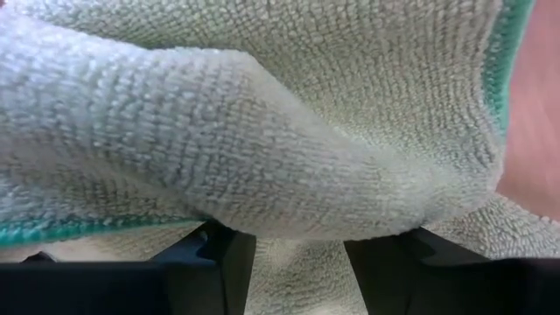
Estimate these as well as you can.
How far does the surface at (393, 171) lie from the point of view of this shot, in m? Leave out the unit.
0.073
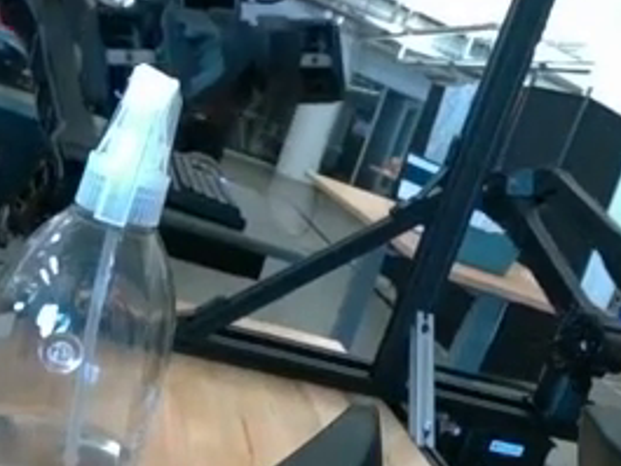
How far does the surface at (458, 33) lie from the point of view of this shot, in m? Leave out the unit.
4.922
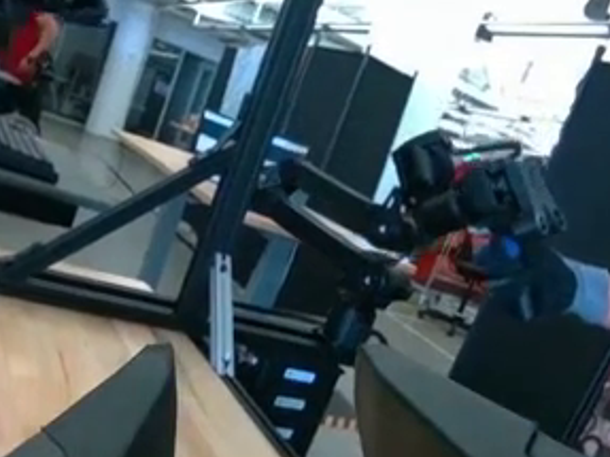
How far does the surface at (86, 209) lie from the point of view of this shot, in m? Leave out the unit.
1.102
